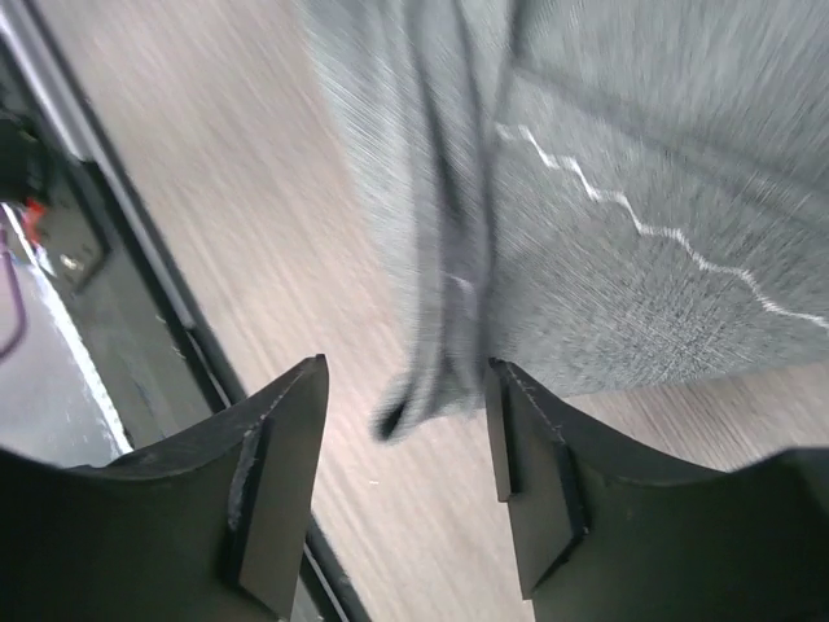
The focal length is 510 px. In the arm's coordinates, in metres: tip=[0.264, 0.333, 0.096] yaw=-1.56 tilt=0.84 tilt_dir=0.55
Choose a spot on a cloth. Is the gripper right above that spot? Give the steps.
Cloth: at (591, 178)
Where the gripper would land: (501, 324)
Offset right in the picture ≈ 0.034 m
Offset up in the picture ≈ 0.060 m
Picture right, in the arm's axes = (cos(yaw), sin(yaw)) = (cos(-1.56), sin(-1.56)) = (0.011, -1.000)
Picture up, in the arm's axes = (-sin(yaw), cos(yaw)) = (1.000, 0.011)
Move = offset right × picture right + offset up × picture up = 0.034 × (0.011, -1.000) + 0.060 × (1.000, 0.011) = (0.060, -0.033) m
Goal = tip + move = (0.264, 0.333) + (0.060, -0.033) = (0.324, 0.300) m
Length of the move = √(0.060² + (-0.033)²) = 0.068 m
Lined up (within 0.02 m)? 0.068 ≥ 0.02, so no
